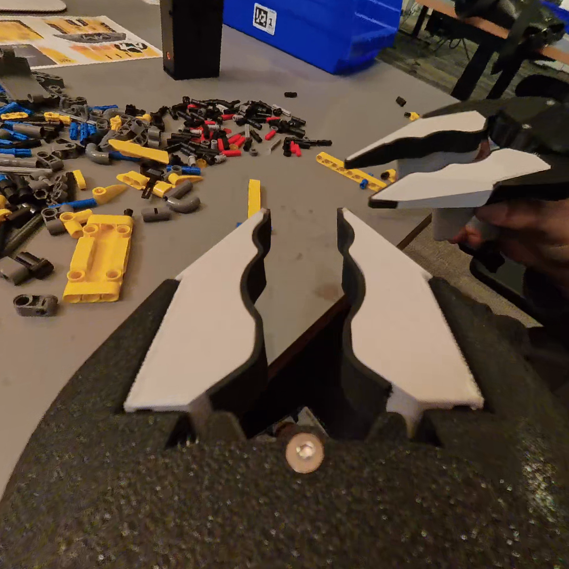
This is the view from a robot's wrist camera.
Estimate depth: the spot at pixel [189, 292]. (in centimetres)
9.2 centimetres
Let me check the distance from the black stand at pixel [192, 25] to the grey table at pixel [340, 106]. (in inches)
7.2 inches
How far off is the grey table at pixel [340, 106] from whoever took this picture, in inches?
14.9 inches
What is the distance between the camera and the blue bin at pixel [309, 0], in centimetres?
39.3 centimetres
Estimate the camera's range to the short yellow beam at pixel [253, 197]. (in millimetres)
233 millimetres
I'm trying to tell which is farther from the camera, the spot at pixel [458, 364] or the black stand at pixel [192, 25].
the black stand at pixel [192, 25]
